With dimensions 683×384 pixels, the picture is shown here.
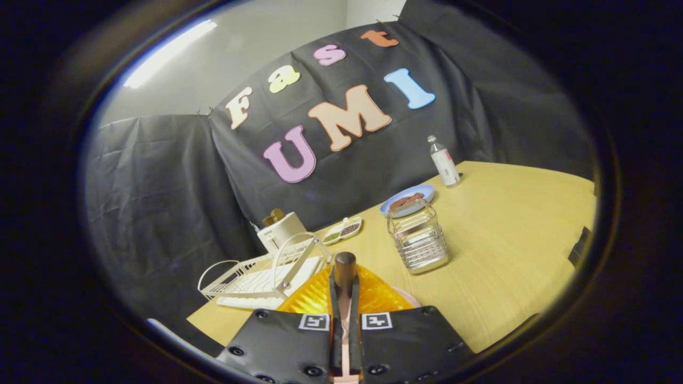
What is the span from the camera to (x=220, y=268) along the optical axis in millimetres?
801

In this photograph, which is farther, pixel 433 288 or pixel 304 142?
pixel 304 142

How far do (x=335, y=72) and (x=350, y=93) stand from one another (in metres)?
0.213

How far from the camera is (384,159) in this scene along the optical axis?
836 millimetres

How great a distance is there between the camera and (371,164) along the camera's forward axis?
85.8cm

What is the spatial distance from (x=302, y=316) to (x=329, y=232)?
23.86 inches

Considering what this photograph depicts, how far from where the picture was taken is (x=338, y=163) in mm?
896

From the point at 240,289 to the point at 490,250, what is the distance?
0.703m

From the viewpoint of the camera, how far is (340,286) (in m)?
0.107

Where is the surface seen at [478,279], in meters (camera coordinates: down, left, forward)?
(0.123, -0.177, 0.157)

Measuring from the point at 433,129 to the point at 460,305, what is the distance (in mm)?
835

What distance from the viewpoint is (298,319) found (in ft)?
0.201

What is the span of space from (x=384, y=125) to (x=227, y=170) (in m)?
1.093

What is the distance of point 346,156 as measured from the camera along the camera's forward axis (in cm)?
87.6

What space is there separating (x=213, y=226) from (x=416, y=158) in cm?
127.1

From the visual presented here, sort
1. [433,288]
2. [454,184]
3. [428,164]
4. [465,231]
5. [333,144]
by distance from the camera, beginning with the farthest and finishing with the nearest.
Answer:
[333,144]
[428,164]
[454,184]
[465,231]
[433,288]

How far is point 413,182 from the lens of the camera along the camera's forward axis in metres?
0.813

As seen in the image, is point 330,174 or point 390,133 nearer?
point 390,133

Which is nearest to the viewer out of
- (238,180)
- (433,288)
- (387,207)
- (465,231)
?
(433,288)

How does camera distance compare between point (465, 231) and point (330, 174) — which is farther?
point (330, 174)

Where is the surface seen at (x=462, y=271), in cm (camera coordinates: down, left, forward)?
(12.0, -17.0, 19.2)

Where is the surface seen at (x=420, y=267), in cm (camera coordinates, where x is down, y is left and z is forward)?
(12.0, -11.3, 23.2)

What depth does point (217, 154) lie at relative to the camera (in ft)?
3.288
